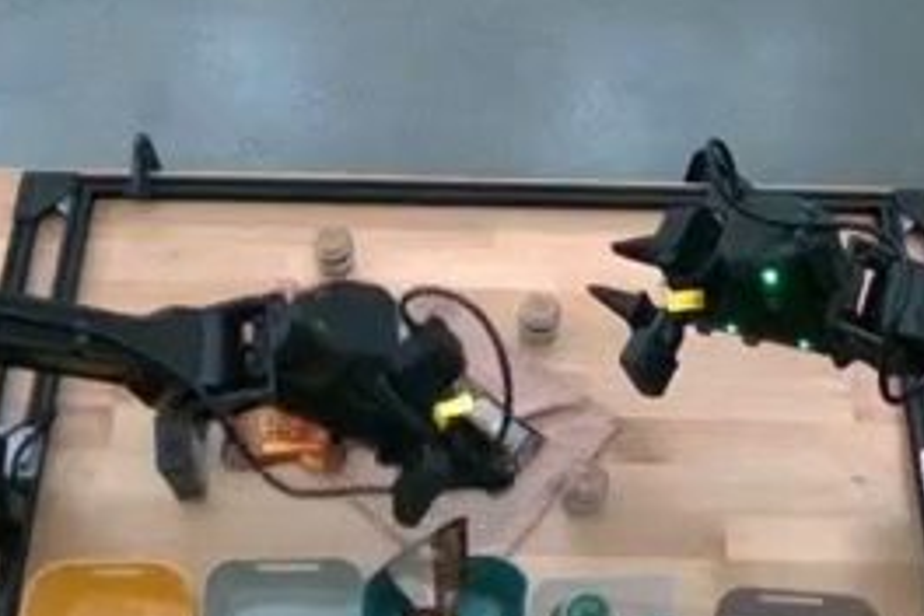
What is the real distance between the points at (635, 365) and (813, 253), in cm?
16.0
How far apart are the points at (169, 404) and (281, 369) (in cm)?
8.5
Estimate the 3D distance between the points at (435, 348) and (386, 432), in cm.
7.5
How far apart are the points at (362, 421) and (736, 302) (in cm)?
28.8
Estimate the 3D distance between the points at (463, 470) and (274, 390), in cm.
16.7
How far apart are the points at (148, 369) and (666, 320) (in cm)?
39.3
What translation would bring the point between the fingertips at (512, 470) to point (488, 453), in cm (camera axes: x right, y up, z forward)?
-1.9, 1.3, 1.0
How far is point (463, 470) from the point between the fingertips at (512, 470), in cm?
5.4
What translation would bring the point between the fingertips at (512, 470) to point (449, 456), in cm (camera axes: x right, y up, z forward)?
-4.9, 1.8, -9.7
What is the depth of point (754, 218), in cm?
75.8
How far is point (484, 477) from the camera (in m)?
0.850
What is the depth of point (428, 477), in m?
0.764
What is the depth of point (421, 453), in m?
0.781
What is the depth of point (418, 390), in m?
0.808
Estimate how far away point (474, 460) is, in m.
0.834
